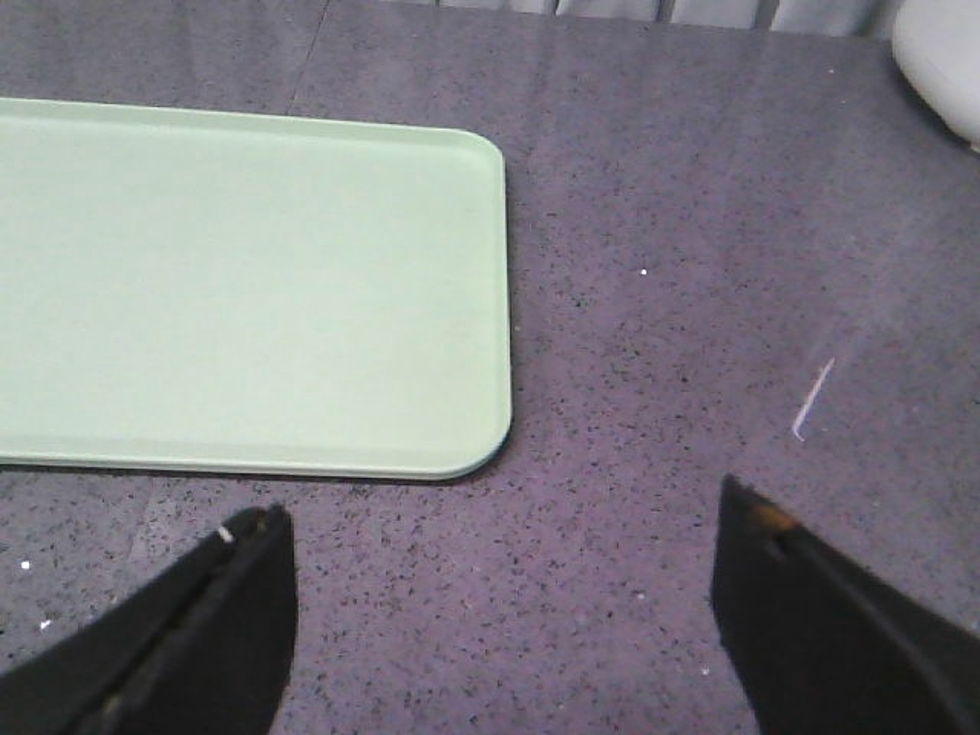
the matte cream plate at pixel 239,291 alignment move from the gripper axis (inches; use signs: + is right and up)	[-5.1, -1.4]
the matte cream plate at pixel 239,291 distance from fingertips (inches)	12.0
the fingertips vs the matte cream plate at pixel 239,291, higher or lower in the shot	lower
